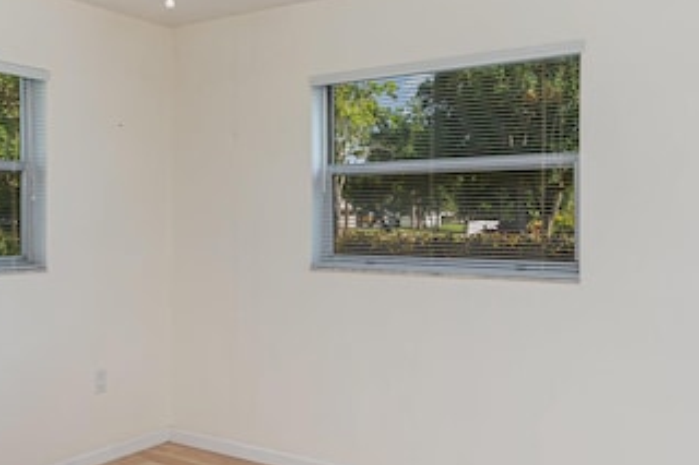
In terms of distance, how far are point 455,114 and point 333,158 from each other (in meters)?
0.75

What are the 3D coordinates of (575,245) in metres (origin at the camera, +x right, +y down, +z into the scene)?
(0.96, 0.05, 3.13)

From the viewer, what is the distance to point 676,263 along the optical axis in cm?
281

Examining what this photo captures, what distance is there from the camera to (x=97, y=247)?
12.8 ft

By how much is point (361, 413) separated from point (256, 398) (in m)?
0.66

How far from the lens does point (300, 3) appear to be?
3.79 m

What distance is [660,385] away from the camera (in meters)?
2.84

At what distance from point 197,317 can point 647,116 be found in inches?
103

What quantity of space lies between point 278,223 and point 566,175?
1516 mm

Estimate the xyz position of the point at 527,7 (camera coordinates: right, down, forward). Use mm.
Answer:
(752, -950, 3120)

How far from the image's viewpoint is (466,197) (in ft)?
11.3

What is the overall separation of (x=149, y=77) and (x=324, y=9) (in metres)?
1.14

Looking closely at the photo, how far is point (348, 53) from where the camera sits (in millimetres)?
3644

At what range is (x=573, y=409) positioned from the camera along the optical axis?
305 cm

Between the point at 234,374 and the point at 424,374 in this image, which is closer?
the point at 424,374

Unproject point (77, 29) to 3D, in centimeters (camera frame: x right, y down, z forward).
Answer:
(-139, -104, 380)

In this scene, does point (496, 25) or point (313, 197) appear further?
point (313, 197)

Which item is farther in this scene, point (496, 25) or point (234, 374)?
point (234, 374)

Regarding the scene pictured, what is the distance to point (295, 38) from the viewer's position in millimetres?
3823

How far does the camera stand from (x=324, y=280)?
375cm

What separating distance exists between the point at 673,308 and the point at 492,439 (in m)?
0.97
